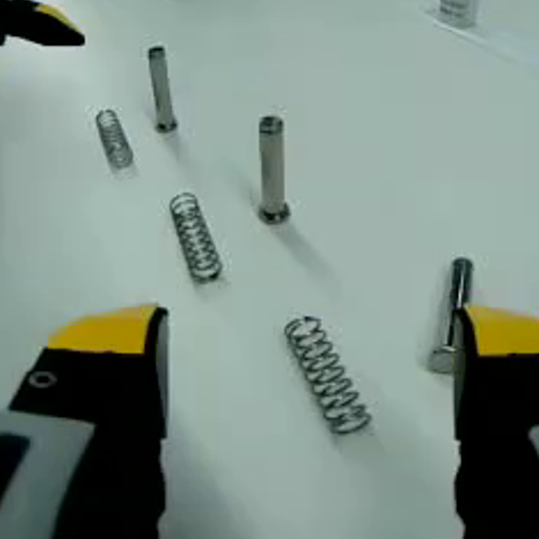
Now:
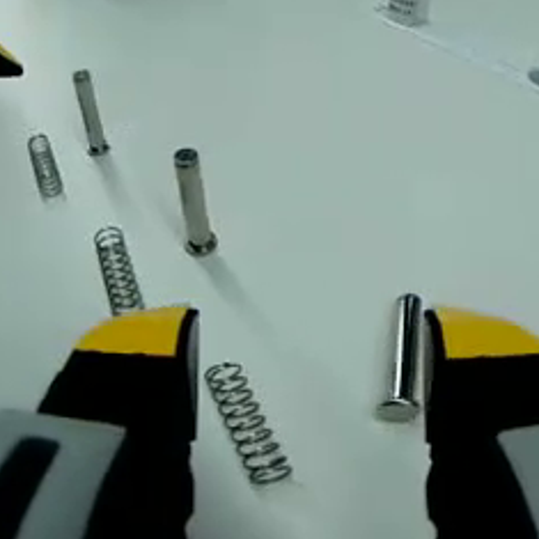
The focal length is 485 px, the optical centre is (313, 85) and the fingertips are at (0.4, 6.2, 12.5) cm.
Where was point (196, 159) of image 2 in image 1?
[280, 127]
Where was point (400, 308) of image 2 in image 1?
[453, 270]
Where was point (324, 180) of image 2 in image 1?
[387, 159]
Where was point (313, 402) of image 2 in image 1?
[381, 354]
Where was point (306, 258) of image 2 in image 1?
[372, 226]
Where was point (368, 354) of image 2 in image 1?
[423, 311]
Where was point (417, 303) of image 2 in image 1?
[470, 267]
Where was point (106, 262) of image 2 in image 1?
[181, 227]
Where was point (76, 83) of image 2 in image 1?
[150, 59]
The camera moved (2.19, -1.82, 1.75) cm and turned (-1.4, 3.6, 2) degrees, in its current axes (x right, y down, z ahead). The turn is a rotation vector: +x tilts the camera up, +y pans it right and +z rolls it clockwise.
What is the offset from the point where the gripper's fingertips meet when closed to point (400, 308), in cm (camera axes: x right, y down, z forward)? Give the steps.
In image 1: (453, 270)
Lens distortion: large, but it mostly cancels out here
Without the rotation = (453, 270) rotated by (1.4, -3.6, -2) degrees = (425, 249)
Parallax in y = 249 - 308 = -59 px
Pixels from centre = 249 - 85 = 164 px
Depth = (focal length · move down - pixels from centre · move ahead) / parallax = (485 · (-1.82) - 164 · 1.75) / (-59) = (-882.7 - 287) / (-59) = -1169.7 / (-59) = 19.8 cm
Right of the camera ≈ 3.9 cm
Down from the camera ≈ 10.0 cm
From the fingertips = (right, down, depth) - fingertips = (3.9, 10.0, 19.8) - (0.4, 6.2, 12.5) = (3.5, 3.8, 7.3) cm
Between the fingers? no
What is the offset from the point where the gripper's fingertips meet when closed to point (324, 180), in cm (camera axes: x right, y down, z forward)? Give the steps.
In image 1: (387, 159)
Lens distortion: small
Without the rotation = (387, 159) rotated by (1.4, -3.6, -2) degrees = (358, 144)
Parallax in y = 144 - 180 = -36 px
Pixels from centre = 144 - 85 = 59 px
Depth = (focal length · move down - pixels from centre · move ahead) / parallax = (485 · (-1.82) - 59 · 1.75) / (-36) = (-882.7 - 103.25) / (-36) = -985.95 / (-36) = 27.4 cm
Right of the camera = (x - centre x) · depth / focal length = (324 - 313) · 27.4 / 485 = 0.6 cm
Down from the camera = (y - centre y) · depth / focal length = (180 - 85) · 27.4 / 485 = 5.4 cm
From the fingertips = (right, down, depth) - fingertips = (0.6, 5.4, 27.4) - (0.4, 6.2, 12.5) = (0.2, -0.8, 14.9) cm
Between the fingers? no
